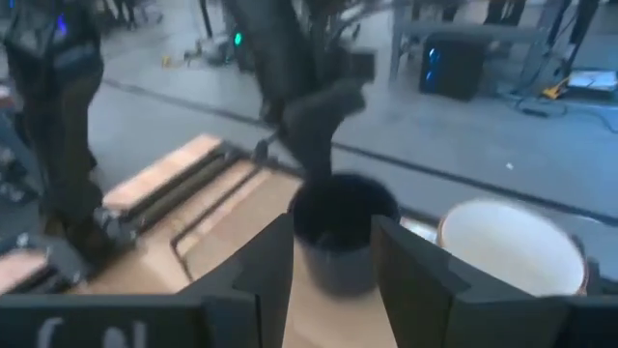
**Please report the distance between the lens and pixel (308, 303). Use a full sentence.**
The camera's distance to pixel (308, 303) comes out to 0.33 m.

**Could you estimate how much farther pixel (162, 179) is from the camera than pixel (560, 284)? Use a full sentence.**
Along the optical axis, pixel (162, 179) lies beyond pixel (560, 284) by 0.55 m.

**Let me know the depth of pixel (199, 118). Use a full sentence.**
Seen from the camera, pixel (199, 118) lies at a depth of 2.76 m.

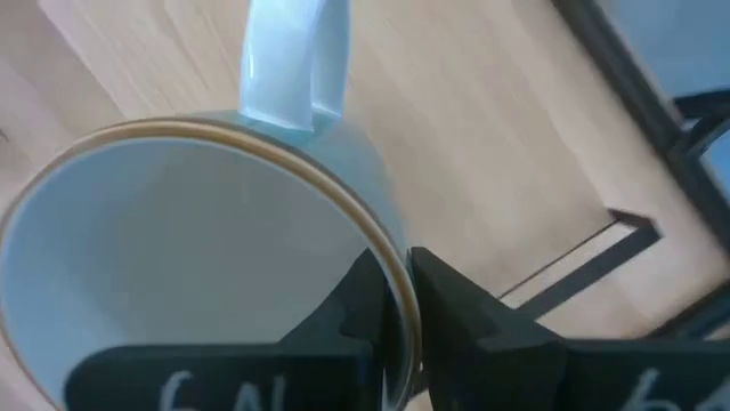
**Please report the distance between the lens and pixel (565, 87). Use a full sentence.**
The camera's distance to pixel (565, 87) comes out to 0.34 m.

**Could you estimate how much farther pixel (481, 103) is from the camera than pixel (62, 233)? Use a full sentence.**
Along the optical axis, pixel (481, 103) lies beyond pixel (62, 233) by 0.24 m.

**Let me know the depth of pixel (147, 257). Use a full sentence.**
Seen from the camera, pixel (147, 257) lies at a depth of 0.12 m.

